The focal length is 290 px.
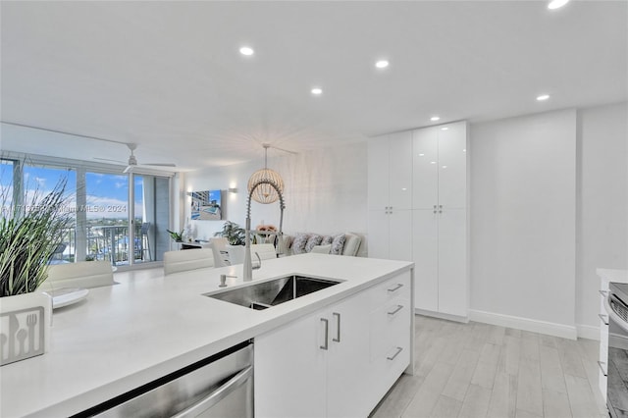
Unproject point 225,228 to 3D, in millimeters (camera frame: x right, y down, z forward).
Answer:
(-2046, 441, 6785)

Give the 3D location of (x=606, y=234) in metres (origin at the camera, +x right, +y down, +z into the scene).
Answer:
(3.06, 0.26, 3.07)

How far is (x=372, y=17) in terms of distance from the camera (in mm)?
1731

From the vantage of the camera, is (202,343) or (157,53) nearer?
(202,343)

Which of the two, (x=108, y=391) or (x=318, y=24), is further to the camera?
(x=318, y=24)

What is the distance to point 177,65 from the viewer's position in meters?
2.30

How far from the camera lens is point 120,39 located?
1965 mm

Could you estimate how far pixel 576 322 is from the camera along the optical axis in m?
3.18

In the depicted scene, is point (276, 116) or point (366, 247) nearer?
point (276, 116)

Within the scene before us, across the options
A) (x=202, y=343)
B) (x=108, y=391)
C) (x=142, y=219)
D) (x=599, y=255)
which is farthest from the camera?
(x=142, y=219)

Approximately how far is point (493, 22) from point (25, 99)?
416cm

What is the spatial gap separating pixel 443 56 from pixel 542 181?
2.16 metres

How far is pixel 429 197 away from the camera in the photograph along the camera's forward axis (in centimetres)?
379

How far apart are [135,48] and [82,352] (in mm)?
2071

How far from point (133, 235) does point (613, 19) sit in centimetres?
822

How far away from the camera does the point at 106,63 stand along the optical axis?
7.43 ft

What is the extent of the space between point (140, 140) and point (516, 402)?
5.44 m

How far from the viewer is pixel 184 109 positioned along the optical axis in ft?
10.7

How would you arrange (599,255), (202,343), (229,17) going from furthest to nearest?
1. (599,255)
2. (229,17)
3. (202,343)

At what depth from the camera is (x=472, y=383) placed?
2.27 m

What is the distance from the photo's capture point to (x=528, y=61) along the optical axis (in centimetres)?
222

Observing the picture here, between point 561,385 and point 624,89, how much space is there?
8.77 feet

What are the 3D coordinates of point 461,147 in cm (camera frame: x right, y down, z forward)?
(179, -74, 357)
